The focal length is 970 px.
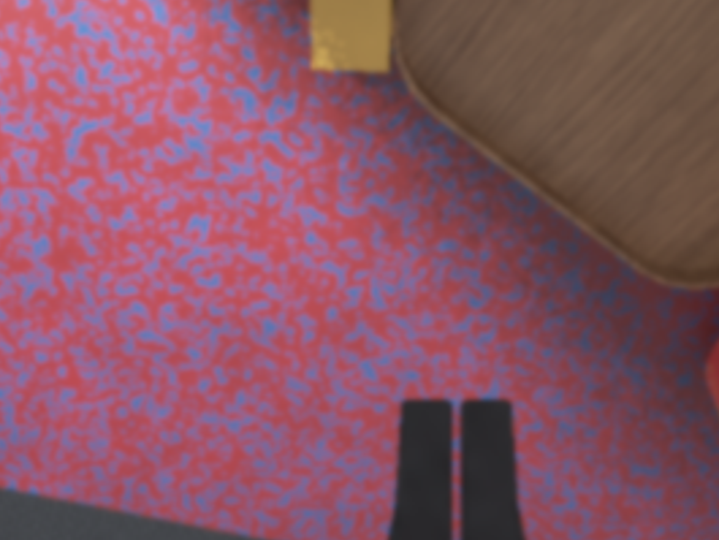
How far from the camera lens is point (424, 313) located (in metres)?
0.504

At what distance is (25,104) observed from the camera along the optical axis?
0.444 meters

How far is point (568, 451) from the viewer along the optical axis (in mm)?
558

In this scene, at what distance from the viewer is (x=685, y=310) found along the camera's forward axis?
1.639ft

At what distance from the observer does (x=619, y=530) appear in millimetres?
596

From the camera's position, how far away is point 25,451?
1.845 feet

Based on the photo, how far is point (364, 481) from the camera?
1.882ft

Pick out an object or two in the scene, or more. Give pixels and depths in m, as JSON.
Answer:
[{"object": "block", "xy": [351, 4], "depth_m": 0.377}]
